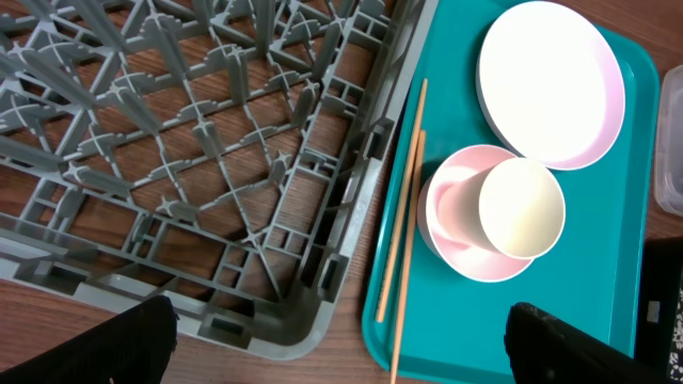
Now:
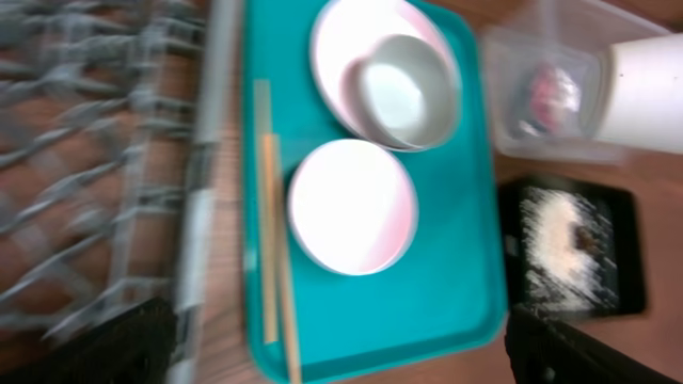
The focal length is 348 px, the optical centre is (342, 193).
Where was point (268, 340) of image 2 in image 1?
[378, 319]
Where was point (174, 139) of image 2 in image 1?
[343, 117]
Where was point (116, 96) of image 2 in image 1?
[308, 71]
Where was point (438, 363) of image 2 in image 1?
out of view
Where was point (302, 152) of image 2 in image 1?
[446, 153]
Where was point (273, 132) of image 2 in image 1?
[421, 129]
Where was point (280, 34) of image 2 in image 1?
[449, 40]
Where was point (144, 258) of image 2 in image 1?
[294, 211]
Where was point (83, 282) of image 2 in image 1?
[247, 217]
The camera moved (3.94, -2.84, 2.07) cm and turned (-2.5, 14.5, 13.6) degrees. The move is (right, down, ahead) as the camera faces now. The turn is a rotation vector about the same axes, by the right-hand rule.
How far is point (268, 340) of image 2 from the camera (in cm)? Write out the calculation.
Match in image 1: (378, 319)
Lens distortion: small
With the camera's turn undone = (378, 319) rotated by (2.5, -14.5, -13.6) degrees = (317, 300)
Disparity in x = 317 - 268 = 49 px
Pixels from centre = 317 - 342 = -25 px
Depth = (focal length × move right - pixels from centre × move ahead) / disparity = (348 × 3.94 - (-25) × 2.07) / 49 = (1371.12 - (-51.75)) / 49 = 1422.87 / 49 = 29.0 cm
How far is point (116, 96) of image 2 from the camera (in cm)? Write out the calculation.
Match in image 1: (308, 71)
Lens distortion: small
With the camera's turn undone = (308, 71) rotated by (2.5, -14.5, -13.6) degrees = (181, 68)
Disparity in x = 181 - 116 = 65 px
Pixels from centre = 181 - 342 = -161 px
Depth = (focal length × move right - pixels from centre × move ahead) / disparity = (348 × 3.94 - (-161) × 2.07) / 65 = (1371.12 - (-333.27)) / 65 = 1704.39 / 65 = 26.2 cm
